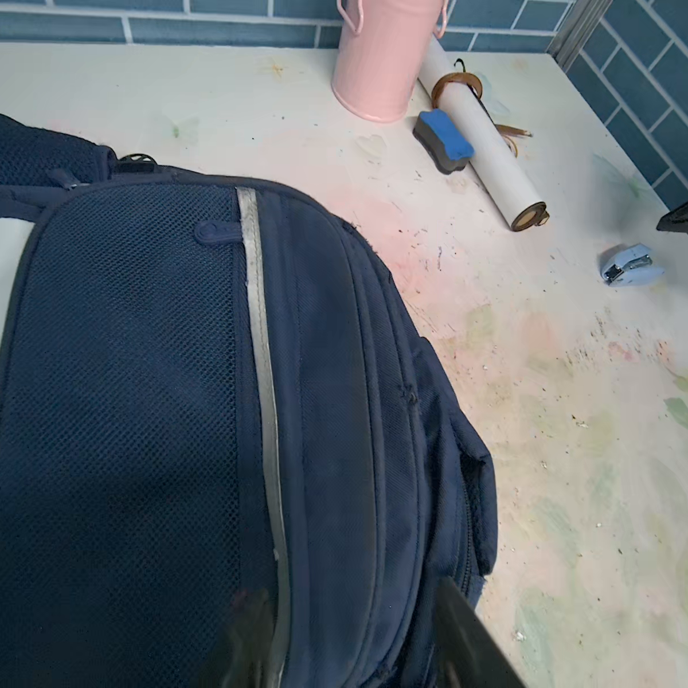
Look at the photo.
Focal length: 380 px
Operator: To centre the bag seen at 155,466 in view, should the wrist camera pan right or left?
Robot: Left
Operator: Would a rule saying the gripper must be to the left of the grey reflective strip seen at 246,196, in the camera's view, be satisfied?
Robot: No
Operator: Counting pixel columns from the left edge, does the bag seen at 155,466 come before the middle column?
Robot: Yes
